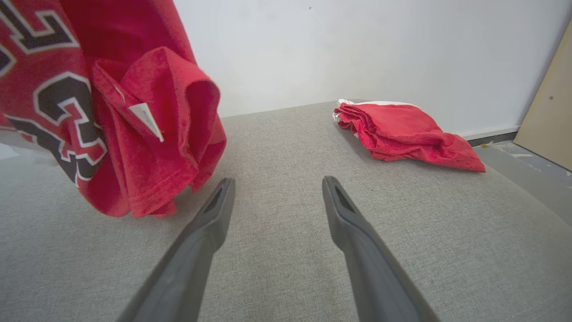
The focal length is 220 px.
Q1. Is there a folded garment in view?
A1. Yes

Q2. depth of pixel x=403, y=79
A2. About 69.0 centimeters

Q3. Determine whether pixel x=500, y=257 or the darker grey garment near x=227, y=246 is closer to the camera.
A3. Not in the image

